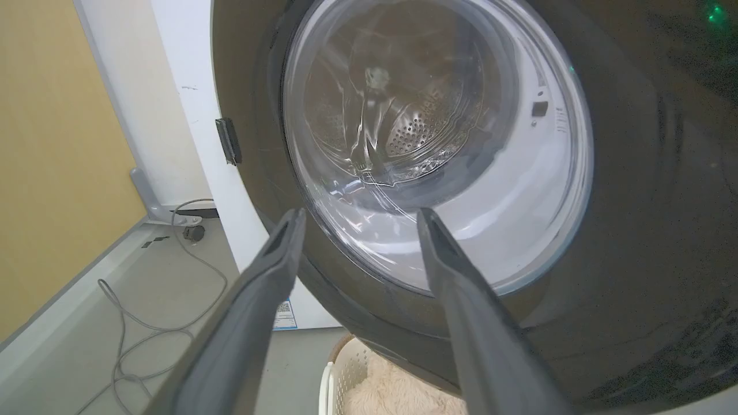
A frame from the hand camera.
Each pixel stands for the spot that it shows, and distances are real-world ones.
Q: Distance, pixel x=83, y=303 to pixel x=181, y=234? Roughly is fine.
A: approx 33 cm
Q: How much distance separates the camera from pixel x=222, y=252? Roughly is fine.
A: It's about 91 cm away.
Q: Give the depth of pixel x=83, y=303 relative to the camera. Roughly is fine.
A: Maybe 75 cm.
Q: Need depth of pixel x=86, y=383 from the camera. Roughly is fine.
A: 56 cm, roughly.
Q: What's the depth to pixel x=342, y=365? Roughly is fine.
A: I'd say 45 cm.
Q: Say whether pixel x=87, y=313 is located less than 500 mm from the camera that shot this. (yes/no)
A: No
